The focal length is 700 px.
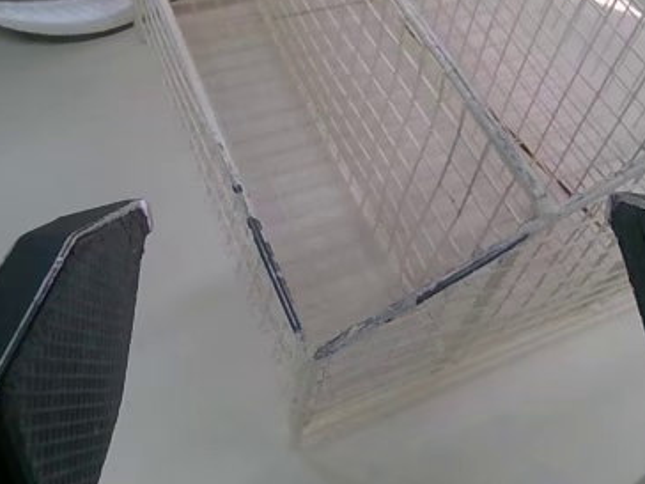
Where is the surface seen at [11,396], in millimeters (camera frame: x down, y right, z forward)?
(14, -28, 62)

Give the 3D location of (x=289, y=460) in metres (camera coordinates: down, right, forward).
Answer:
(0.082, -0.013, 0.269)

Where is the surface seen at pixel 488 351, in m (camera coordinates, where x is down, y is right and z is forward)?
(0.046, 0.070, 0.296)

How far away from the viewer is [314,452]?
271 millimetres

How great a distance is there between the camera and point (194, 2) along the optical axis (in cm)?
39.3

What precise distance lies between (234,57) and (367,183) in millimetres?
110

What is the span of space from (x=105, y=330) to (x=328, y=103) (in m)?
0.292

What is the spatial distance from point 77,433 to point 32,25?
33.3 cm

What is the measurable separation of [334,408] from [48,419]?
0.218 m

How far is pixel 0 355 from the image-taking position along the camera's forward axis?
2.47 inches

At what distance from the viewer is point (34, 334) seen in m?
0.066

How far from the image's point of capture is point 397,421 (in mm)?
279

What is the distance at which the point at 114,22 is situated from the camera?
370 millimetres

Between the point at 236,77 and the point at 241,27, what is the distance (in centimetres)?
4.0

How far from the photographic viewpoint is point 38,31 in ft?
1.173

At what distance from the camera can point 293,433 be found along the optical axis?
0.274 meters

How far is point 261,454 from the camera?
0.883ft

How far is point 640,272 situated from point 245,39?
0.327 metres
